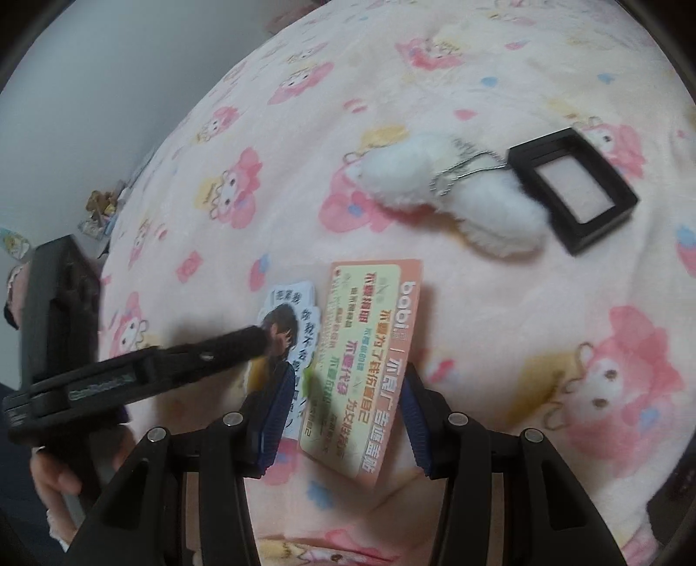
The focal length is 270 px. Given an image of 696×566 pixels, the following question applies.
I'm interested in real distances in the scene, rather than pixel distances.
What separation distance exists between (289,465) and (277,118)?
311mm

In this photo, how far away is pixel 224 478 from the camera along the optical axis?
50 mm

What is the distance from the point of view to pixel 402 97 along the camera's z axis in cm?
18.5

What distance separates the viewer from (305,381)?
140mm

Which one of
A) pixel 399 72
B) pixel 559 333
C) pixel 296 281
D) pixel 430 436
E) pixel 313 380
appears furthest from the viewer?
pixel 399 72

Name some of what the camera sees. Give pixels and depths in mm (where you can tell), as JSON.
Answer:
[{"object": "small black open box", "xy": [574, 187]}, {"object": "sticker", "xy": [292, 322], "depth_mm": 159}, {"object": "white plush keychain", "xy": [453, 196], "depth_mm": 111}, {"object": "orange printed card", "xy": [361, 362], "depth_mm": 119}]

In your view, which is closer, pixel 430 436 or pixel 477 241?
pixel 430 436

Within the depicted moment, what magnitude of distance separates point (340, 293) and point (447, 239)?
0.066 m

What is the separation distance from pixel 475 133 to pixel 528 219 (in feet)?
0.301

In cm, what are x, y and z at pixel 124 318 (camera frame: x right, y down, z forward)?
(-29.3, 3.1, 26.3)

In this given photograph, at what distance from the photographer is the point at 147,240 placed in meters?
0.296

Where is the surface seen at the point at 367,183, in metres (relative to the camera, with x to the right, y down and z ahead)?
(0.012, -0.062, 0.140)

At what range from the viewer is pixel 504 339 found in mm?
111

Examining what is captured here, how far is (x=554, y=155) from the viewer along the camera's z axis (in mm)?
116

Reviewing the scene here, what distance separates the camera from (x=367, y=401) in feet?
0.367

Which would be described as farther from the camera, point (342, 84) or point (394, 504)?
point (342, 84)

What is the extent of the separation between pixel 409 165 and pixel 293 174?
115 millimetres

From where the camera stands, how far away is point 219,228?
8.90 inches
